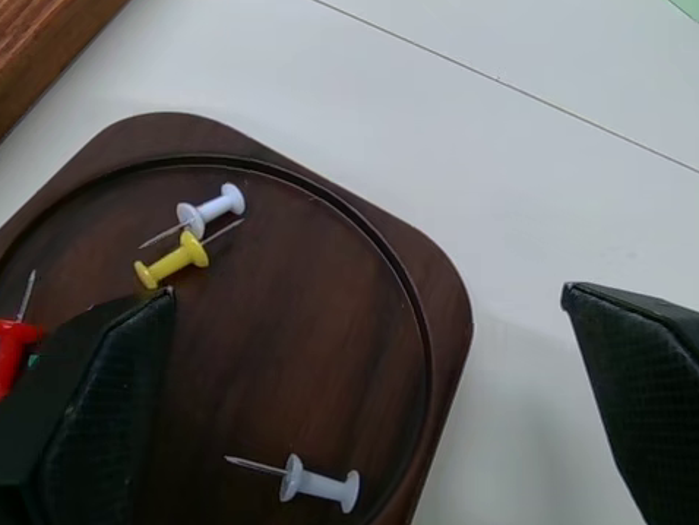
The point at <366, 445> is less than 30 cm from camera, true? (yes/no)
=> Yes
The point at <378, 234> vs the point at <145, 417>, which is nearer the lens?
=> The point at <145, 417>
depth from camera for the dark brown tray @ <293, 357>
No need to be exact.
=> 12 cm
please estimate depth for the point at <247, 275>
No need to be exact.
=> 12 cm
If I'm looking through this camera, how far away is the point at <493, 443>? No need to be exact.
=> 13 cm
